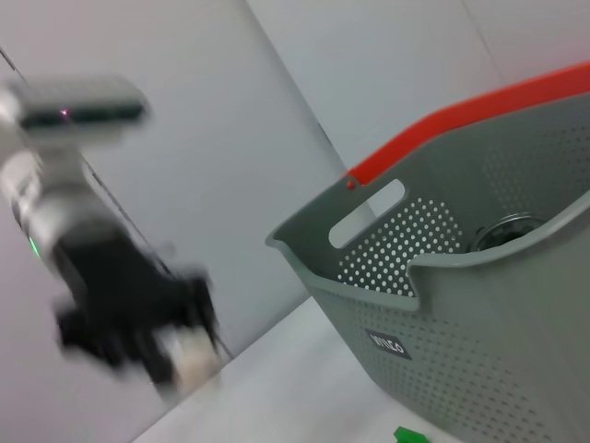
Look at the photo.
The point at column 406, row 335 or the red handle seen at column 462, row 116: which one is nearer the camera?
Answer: The point at column 406, row 335
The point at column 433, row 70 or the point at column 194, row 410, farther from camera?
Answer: The point at column 194, row 410
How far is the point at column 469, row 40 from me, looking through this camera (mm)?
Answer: 593 millimeters
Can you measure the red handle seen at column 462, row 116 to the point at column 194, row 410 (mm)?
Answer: 529 millimeters
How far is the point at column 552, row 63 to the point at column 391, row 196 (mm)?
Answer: 388 millimeters
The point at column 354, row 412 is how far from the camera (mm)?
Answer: 564 millimeters
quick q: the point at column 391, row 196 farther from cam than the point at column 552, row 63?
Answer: Yep
